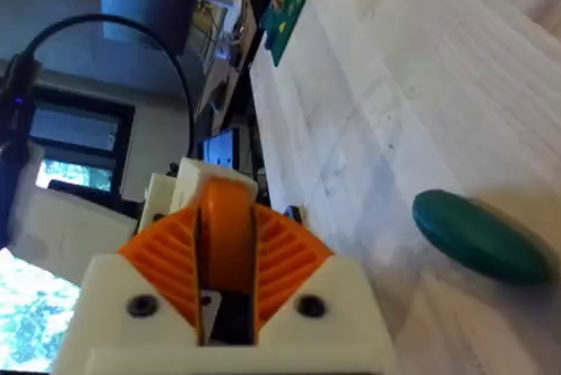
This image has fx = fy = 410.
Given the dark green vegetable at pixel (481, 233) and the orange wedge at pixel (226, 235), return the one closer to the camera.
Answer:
the orange wedge
